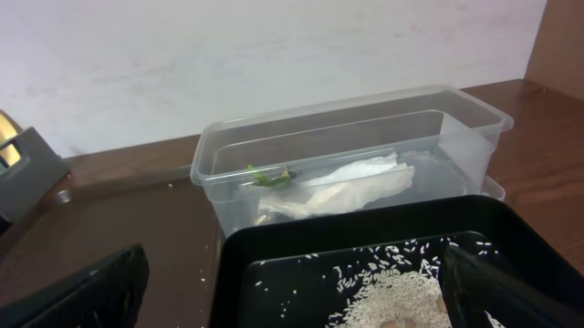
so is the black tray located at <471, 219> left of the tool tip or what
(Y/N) N
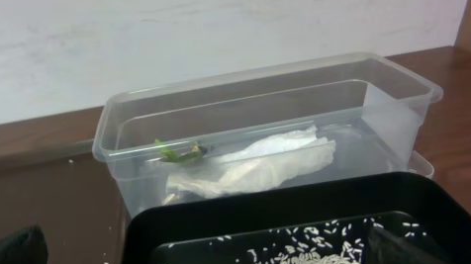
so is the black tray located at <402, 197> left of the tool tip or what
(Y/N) N
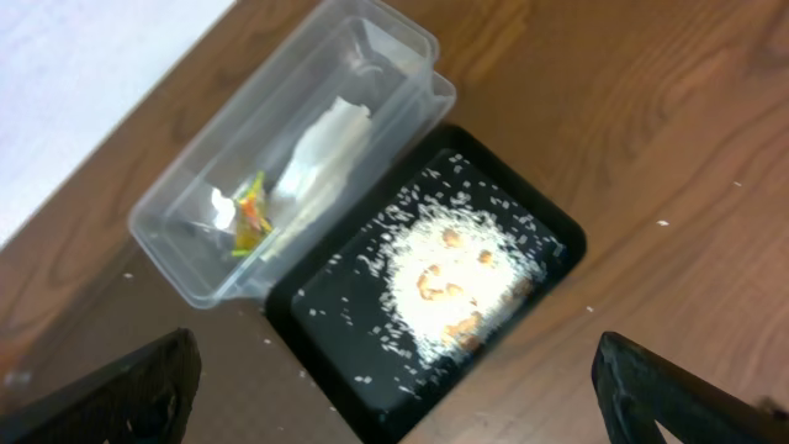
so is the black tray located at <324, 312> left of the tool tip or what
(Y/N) Y
